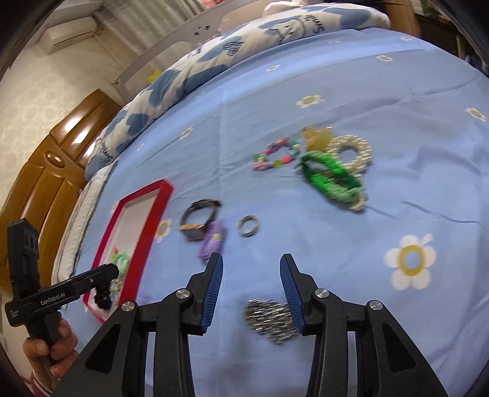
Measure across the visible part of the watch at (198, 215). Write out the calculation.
Physical size ≈ 6.2 cm
Endpoints: (186, 238), (209, 199)
Size in the image = √((209 − 186)² + (238 − 199)²) = 45 px
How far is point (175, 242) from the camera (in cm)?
25.2
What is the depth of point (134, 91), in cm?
128.9
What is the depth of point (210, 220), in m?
0.230
